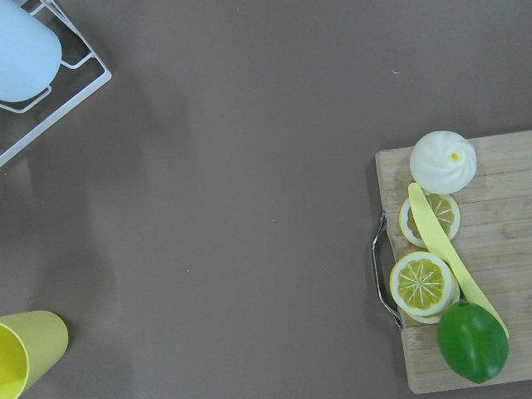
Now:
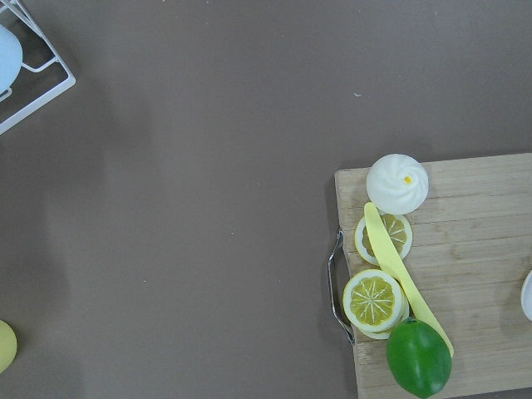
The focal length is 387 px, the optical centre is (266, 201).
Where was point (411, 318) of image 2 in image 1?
[462, 301]
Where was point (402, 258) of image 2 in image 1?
[450, 240]
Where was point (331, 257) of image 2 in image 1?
[375, 241]
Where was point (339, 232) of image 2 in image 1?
[382, 215]
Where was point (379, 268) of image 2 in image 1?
[426, 250]
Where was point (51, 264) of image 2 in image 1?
[97, 257]
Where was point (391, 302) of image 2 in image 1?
[440, 284]
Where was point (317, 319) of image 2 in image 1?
[363, 305]
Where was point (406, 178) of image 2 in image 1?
[453, 155]
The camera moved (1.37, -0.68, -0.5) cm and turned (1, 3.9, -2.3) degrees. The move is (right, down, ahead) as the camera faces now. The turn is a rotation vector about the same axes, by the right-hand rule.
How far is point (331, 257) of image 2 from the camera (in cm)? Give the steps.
Same point in image 1: (375, 241)
Lens distortion: small
Without the rotation = (375, 241) rotated by (-1, -3.9, 2.3) degrees = (345, 251)
Parallax in x = 345 - 331 = 14 px
Pixels from centre = 345 - 266 = 79 px
Depth = (focal length × move right - pixels from centre × move ahead) / parallax = (387 × 1.37 - 79 × (-0.5)) / 14 = (530.19 - (-39.5)) / 14 = 569.69 / 14 = 40.7 cm
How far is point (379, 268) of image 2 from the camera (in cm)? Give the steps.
Same point in image 1: (426, 250)
Lens distortion: small
Without the rotation = (426, 250) rotated by (-1, -3.9, 2.3) degrees = (394, 261)
Parallax in x = 394 - 379 = 15 px
Pixels from centre = 394 - 266 = 128 px
Depth = (focal length × move right - pixels from centre × move ahead) / parallax = (387 × 1.37 - 128 × (-0.5)) / 15 = (530.19 - (-64)) / 15 = 594.19 / 15 = 39.6 cm
